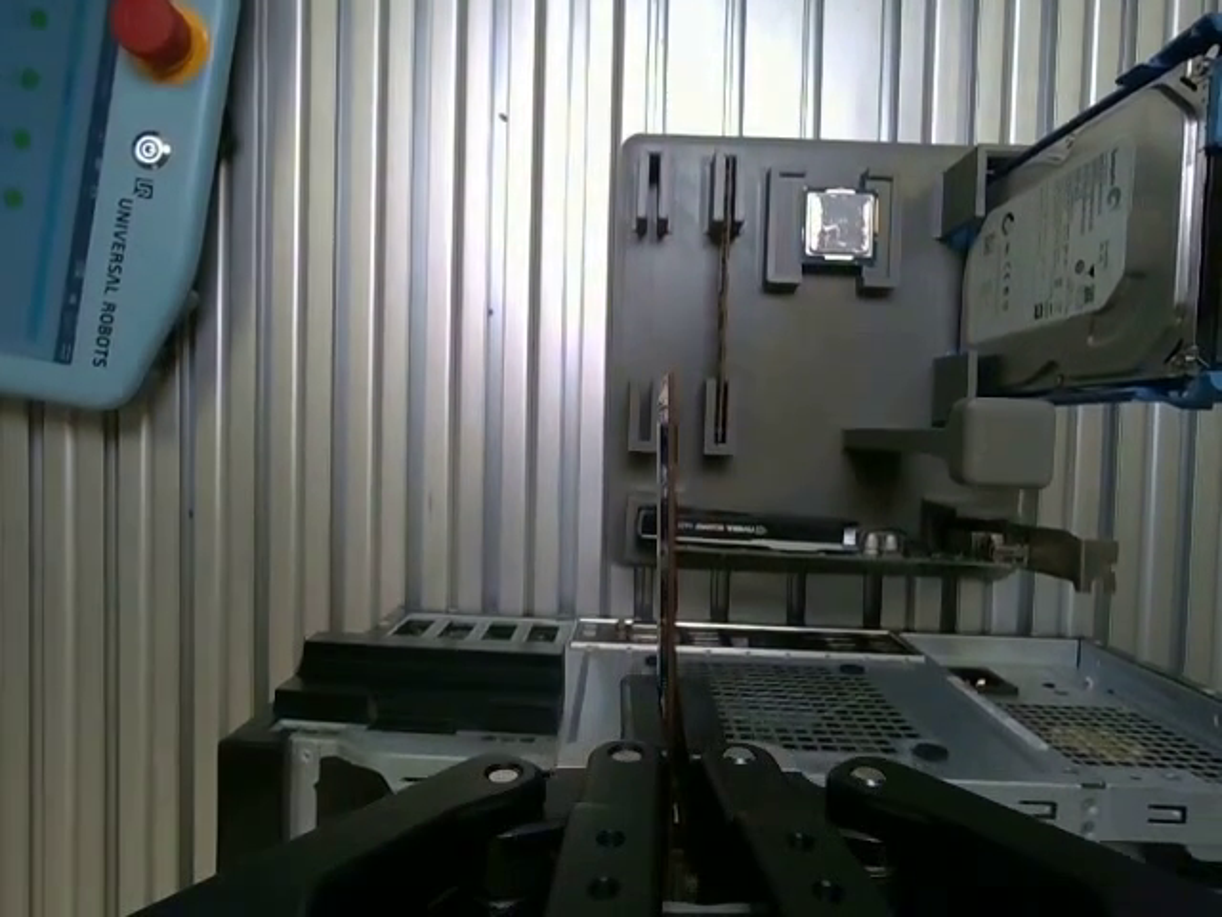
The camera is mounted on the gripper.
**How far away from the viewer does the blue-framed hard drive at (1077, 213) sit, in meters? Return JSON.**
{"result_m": 0.281}

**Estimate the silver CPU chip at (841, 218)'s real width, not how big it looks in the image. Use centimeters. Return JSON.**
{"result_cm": 3.3}

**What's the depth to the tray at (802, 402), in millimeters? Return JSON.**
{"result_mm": 376}

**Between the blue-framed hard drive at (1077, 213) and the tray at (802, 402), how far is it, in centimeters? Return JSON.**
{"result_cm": 14.0}

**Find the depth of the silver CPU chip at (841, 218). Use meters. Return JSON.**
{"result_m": 0.361}

